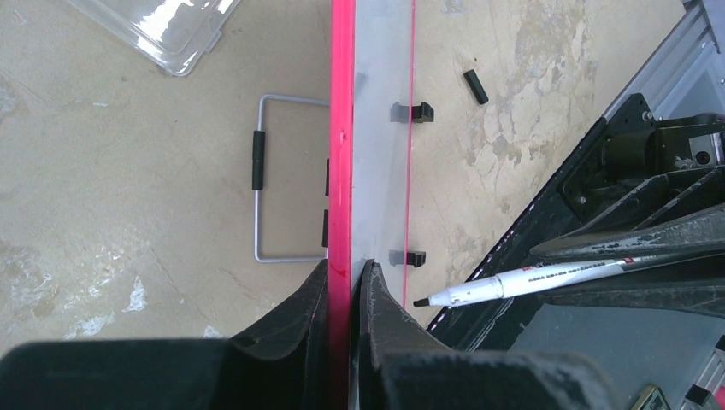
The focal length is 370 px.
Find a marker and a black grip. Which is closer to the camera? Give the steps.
Marker: pixel (524, 281), depth ≈ 14.1 cm
Black grip: pixel (257, 143), depth ≈ 32.5 cm
Depths: 14.1 < 32.5
Answer: marker
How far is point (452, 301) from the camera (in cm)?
14.3
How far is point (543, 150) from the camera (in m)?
0.466
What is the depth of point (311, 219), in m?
0.356
